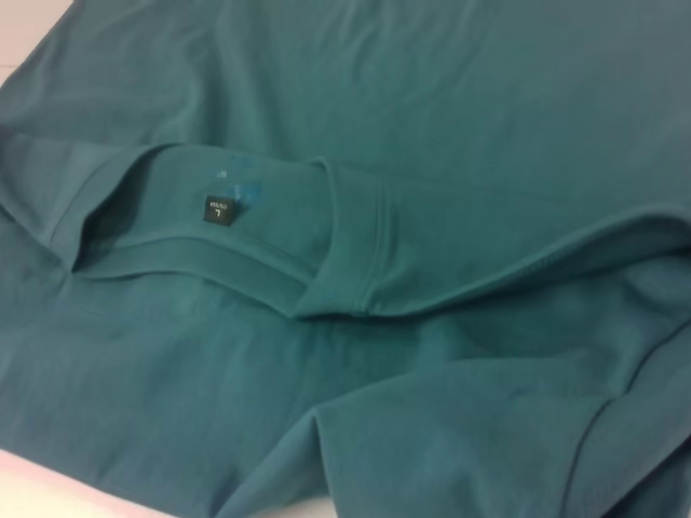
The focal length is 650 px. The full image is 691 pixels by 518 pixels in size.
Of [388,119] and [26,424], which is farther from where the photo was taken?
[388,119]

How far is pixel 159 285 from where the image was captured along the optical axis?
34.8cm

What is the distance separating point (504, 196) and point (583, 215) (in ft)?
0.119

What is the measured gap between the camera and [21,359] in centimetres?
34.0

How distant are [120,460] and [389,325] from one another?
0.133 meters

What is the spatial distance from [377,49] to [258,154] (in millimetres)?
102

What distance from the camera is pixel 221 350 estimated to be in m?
0.310

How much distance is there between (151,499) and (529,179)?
22.2 centimetres

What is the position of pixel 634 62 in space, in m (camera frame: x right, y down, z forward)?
(0.144, -0.102, 0.338)

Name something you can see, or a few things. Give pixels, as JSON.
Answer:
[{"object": "black label", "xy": [219, 210]}, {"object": "collar", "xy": [216, 233]}]

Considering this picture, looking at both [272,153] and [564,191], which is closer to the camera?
[564,191]

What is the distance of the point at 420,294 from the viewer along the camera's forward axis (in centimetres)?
29.0

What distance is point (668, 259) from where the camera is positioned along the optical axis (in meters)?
0.265

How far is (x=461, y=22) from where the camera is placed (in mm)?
398

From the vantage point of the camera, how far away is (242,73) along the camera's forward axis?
17.13 inches

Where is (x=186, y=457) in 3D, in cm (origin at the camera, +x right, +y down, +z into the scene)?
(-7.1, 8.4, 28.2)

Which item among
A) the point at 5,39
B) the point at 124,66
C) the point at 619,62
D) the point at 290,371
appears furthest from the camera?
the point at 5,39

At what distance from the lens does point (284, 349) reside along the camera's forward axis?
30.1 centimetres
